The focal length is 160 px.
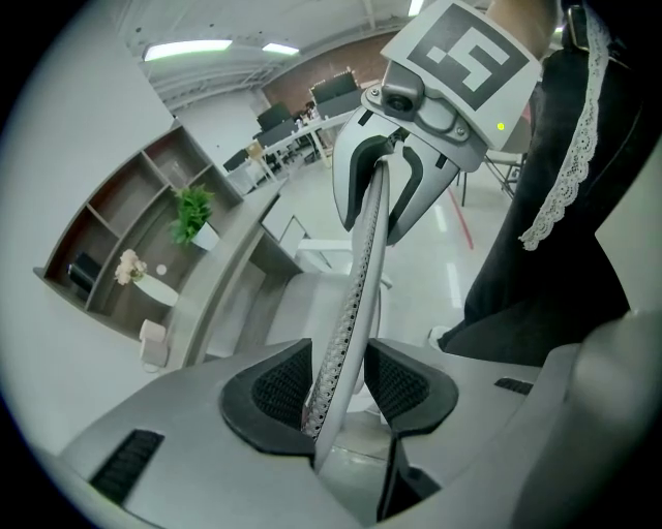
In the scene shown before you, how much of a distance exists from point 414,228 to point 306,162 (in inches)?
123.10

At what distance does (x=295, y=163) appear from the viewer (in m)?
3.447

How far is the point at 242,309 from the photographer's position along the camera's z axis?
87.5cm

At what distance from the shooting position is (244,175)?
10.810 feet

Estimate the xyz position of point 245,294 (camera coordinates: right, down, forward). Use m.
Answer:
(-0.557, 0.192, 0.903)

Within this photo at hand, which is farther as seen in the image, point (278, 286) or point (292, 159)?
point (292, 159)

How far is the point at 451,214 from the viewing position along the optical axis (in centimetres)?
104.3

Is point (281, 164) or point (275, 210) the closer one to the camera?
point (275, 210)

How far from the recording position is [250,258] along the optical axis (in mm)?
917

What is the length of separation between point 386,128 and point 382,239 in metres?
0.088

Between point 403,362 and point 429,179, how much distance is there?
0.411 feet

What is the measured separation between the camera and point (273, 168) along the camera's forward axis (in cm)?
345.1

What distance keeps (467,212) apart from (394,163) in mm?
1303

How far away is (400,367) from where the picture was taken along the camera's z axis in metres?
0.060

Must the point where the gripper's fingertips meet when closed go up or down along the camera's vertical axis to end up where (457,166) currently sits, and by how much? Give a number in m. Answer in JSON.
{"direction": "up", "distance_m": 0.128}

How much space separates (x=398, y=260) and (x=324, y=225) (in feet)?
2.834

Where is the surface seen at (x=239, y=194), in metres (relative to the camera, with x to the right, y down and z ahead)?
(-0.550, -0.410, 0.786)

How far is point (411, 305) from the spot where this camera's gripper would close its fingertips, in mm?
862

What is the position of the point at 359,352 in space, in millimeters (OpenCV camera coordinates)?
(14, 49, 79)

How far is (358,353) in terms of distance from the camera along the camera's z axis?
0.258 feet

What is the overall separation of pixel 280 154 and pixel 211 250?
3.511 meters

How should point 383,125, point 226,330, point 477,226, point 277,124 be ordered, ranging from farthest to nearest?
point 277,124
point 477,226
point 226,330
point 383,125

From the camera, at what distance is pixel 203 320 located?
1.285 feet

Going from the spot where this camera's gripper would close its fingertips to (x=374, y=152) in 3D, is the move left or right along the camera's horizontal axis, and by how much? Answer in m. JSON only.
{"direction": "right", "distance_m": 0.028}

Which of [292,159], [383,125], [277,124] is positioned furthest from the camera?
[292,159]

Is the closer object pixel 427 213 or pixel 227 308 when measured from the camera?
pixel 227 308

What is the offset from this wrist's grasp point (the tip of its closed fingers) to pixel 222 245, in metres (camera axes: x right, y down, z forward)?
(-0.465, -0.134, 0.453)
